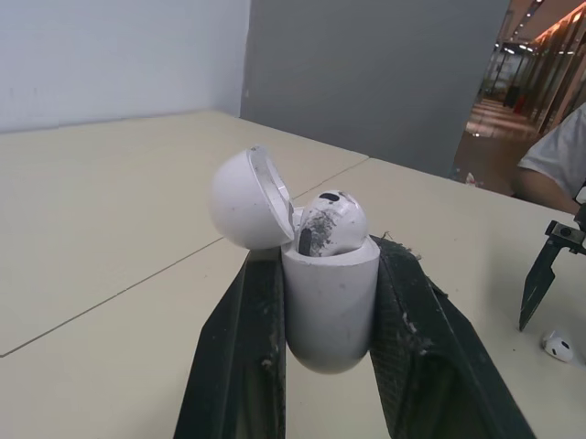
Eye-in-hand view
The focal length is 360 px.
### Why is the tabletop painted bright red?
It isn't red; the tabletop is a pale cream colour.

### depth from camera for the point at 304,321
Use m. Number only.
0.072

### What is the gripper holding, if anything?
It is holding a small white earbud case between its two dark fingers.

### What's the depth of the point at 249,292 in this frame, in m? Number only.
0.066

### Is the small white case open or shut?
It is open, with its lid tipped back.

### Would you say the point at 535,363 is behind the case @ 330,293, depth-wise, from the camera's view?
Yes.

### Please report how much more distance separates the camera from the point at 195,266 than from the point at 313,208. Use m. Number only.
0.219

